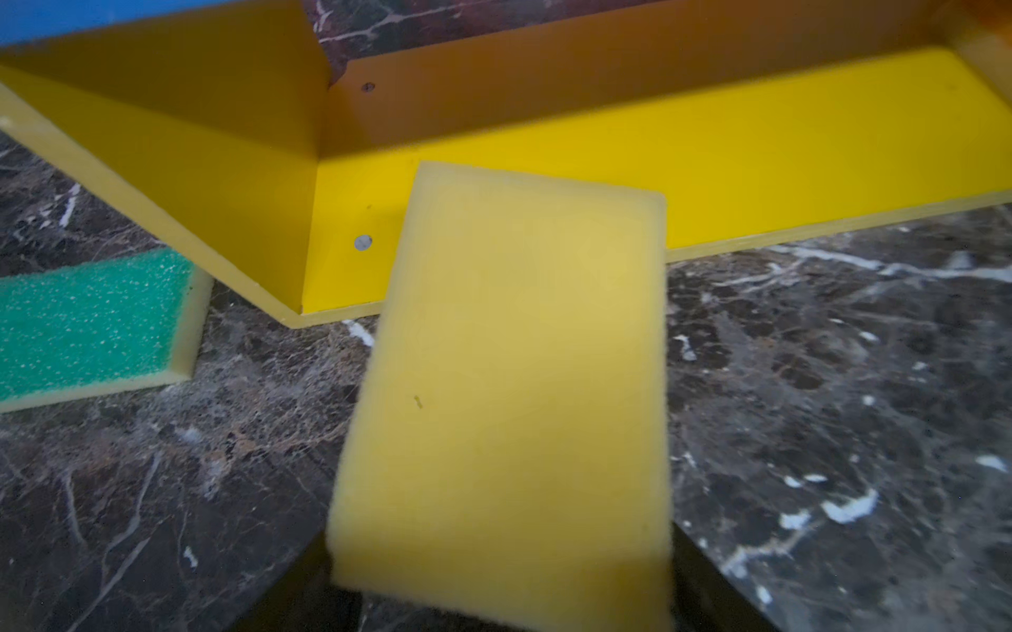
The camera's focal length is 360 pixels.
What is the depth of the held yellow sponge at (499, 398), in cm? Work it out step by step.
Real size ≈ 6.7 cm
Endpoints: (364, 380), (666, 421)
Size in the image = √((666 - 364)² + (421 - 380)²) = 305 px
Distance from the camera = focal length · real size / size in the image = 360 · 6.7 / 305 = 7.9 cm
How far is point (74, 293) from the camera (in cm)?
19.0
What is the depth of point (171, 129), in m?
0.120
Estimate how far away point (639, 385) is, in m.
0.079
